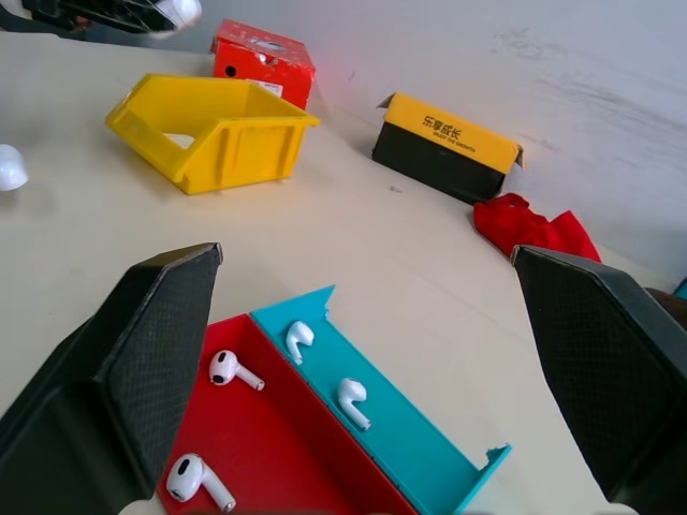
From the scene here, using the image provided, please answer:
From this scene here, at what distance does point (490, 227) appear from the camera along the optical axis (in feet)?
1.874

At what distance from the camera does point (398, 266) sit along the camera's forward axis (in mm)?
438

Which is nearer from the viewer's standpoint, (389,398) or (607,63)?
(389,398)

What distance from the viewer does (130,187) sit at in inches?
15.46

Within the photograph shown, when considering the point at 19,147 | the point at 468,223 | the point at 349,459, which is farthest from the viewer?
the point at 468,223

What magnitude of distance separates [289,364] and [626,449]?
7.50 inches

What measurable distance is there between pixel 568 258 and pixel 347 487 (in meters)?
0.180

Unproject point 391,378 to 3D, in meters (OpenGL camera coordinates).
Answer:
(0.036, -0.086, -0.298)

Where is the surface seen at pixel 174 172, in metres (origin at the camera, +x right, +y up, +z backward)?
(-0.148, 0.076, -0.380)

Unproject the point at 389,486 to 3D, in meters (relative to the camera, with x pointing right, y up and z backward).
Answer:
(0.023, -0.108, -0.198)

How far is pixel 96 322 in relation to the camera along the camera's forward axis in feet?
0.204

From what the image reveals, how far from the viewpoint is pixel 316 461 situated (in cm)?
22.5

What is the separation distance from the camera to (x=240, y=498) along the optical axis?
0.199 m

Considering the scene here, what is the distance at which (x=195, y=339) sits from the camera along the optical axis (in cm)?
8.3

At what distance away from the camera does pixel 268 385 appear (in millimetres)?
247

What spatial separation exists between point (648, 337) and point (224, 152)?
15.48 inches

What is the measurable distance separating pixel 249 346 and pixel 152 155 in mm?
237

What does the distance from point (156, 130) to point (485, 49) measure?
0.604 metres

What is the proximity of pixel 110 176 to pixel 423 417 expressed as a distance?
0.346 metres

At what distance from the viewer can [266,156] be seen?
1.514 feet

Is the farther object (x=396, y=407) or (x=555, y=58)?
(x=555, y=58)

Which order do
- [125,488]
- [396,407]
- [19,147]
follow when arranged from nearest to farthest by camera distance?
[125,488], [396,407], [19,147]

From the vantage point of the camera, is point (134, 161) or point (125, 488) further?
point (134, 161)
